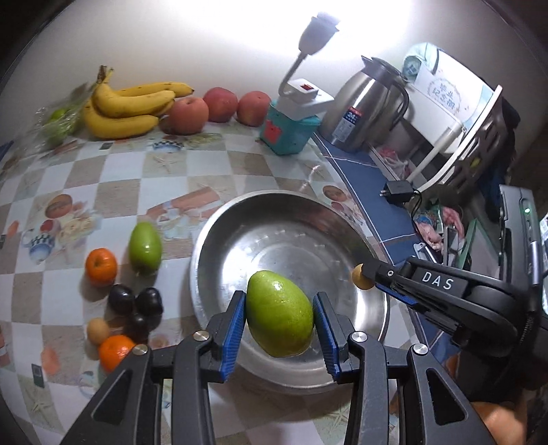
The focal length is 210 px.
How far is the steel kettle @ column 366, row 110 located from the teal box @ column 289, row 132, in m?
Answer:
About 0.250m.
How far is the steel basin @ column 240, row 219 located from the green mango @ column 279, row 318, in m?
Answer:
About 0.161m.
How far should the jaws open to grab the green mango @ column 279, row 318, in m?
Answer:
Approximately 0.035m.
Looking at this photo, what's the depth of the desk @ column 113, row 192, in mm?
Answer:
It's 206mm away.
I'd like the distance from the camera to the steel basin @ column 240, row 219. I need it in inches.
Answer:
I'd estimate 9.4in.
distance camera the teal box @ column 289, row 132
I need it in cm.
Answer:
The teal box @ column 289, row 132 sits about 32.4cm away.
